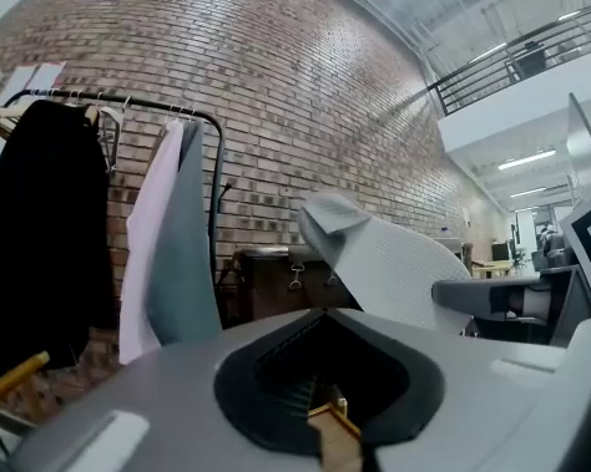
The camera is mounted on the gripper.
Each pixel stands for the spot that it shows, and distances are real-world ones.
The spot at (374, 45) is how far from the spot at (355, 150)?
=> 85.4 inches
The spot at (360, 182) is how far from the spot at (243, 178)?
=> 30.5 inches
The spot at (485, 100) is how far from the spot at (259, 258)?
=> 147.0 inches
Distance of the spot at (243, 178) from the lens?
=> 33.5 inches
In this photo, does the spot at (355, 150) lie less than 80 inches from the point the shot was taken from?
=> Yep
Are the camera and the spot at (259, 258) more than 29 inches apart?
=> Nope
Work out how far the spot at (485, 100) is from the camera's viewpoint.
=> 60.3 inches
